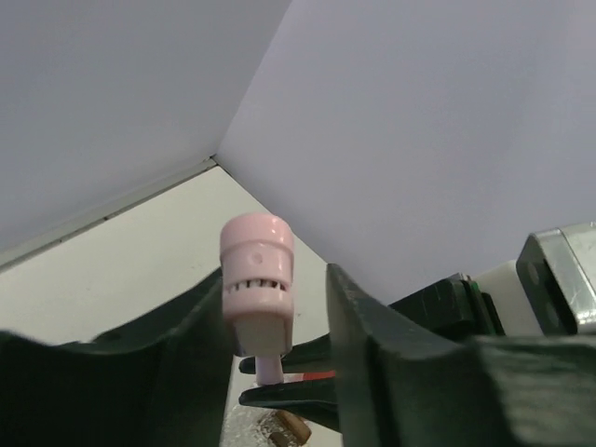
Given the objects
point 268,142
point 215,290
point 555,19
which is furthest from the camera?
point 268,142

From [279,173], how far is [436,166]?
1.195 ft

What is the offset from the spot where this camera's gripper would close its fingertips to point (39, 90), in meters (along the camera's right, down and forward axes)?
(-0.293, -0.176, 0.271)

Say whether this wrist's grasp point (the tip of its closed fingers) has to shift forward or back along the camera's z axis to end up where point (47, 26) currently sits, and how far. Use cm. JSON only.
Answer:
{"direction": "forward", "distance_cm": 22.3}

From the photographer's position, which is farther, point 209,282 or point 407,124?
point 407,124

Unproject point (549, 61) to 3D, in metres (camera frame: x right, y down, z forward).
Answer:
(0.407, -0.266, 0.581)

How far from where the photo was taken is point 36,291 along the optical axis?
53.6cm

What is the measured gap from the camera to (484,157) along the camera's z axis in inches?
26.85

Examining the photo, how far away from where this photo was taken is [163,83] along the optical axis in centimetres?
58.7

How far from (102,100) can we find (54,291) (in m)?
0.293

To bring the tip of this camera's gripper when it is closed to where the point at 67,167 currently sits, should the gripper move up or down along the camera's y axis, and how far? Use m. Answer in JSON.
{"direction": "up", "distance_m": 0.109}

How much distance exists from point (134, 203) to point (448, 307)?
691 millimetres

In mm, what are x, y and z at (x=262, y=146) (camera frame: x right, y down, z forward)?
(-82, -197, 894)

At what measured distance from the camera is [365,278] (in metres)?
0.921

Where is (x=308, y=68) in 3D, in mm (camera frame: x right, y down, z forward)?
(26, -331, 758)

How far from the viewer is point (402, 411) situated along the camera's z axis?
0.050 metres

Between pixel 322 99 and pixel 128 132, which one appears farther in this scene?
pixel 322 99

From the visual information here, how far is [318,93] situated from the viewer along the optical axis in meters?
0.772

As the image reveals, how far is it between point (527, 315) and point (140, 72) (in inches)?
21.97

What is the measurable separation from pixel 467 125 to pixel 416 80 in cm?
12.6

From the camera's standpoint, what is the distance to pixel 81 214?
0.660 meters

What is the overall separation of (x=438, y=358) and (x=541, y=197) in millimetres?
769

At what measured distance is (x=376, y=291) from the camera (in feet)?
3.028

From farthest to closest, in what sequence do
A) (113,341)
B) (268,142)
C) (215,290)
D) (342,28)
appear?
(268,142) > (342,28) > (215,290) > (113,341)

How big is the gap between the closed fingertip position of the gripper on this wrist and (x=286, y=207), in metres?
0.792

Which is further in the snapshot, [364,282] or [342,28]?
[364,282]

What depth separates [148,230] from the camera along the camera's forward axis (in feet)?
2.303
